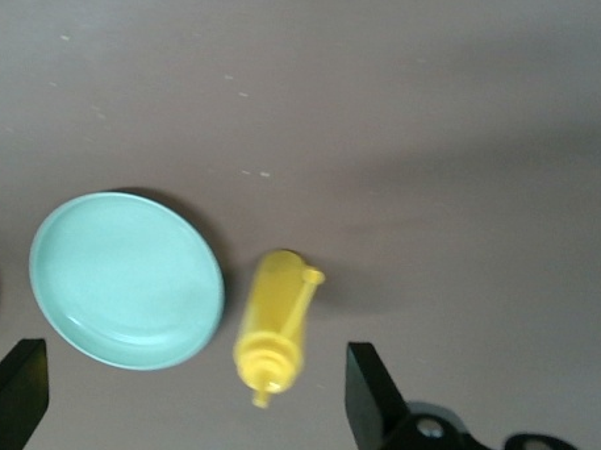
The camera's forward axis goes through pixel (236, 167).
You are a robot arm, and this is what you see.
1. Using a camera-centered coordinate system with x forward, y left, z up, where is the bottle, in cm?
(35.8, -2.3, -12.4)
